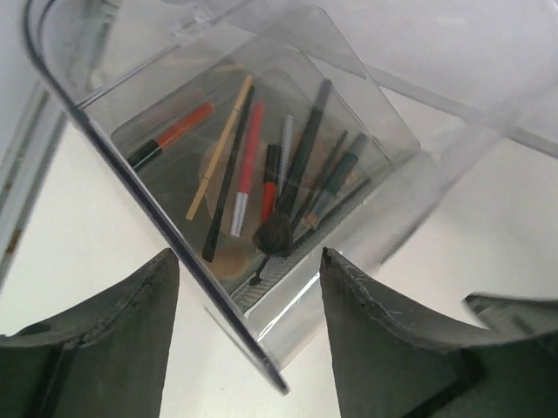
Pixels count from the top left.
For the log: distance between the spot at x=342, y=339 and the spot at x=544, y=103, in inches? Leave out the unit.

23.3

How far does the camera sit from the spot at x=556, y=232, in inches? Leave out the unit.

24.0

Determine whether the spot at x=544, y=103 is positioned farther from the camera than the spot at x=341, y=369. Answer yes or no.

Yes.

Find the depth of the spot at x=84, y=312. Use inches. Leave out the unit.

3.2

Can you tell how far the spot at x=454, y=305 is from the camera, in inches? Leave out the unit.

21.2

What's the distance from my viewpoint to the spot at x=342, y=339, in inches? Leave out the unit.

4.4

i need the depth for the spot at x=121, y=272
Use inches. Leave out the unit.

16.3

